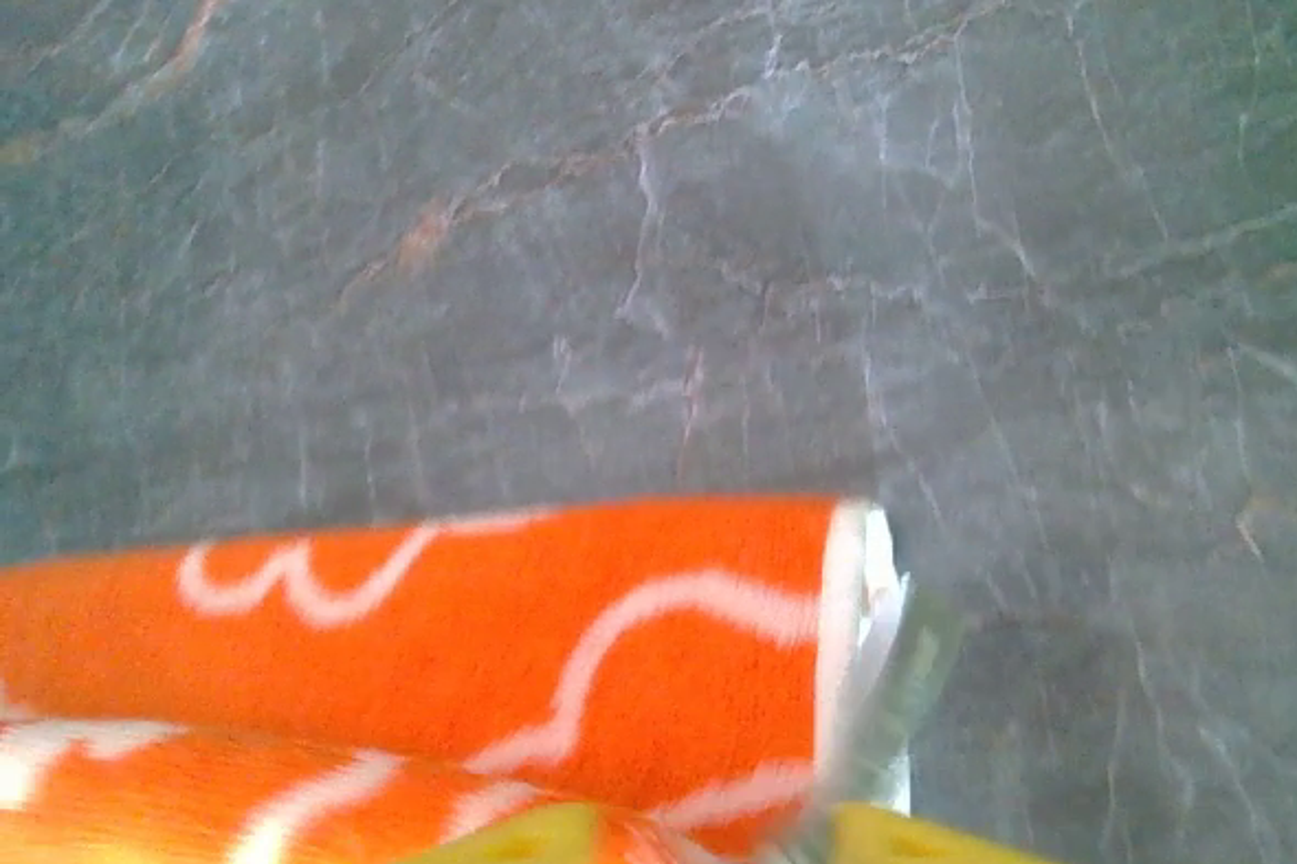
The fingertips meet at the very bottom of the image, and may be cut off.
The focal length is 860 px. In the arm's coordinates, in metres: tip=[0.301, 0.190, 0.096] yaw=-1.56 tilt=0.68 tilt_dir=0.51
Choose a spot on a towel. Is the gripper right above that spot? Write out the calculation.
Towel: pixel (506, 638)
Spot straight below the gripper: (837, 766)
Gap right in the picture ≈ -0.071 m
Gap up in the picture ≈ 0.022 m
Picture right, in the arm's axes = (cos(yaw), sin(yaw)) = (cos(-1.56), sin(-1.56)) = (0.011, -1.000)
Picture up, in the arm's axes = (-sin(yaw), cos(yaw)) = (1.000, 0.011)
Move = gap right × picture right + gap up × picture up = -0.071 × (0.011, -1.000) + 0.022 × (1.000, 0.011) = (0.021, 0.071) m
Goal = tip + move = (0.301, 0.190) + (0.021, 0.071) = (0.322, 0.261) m
Length of the move = √(0.021² + 0.071²) = 0.074 m
Lined up (within 0.02 m)? 0.074 ≥ 0.02, so no
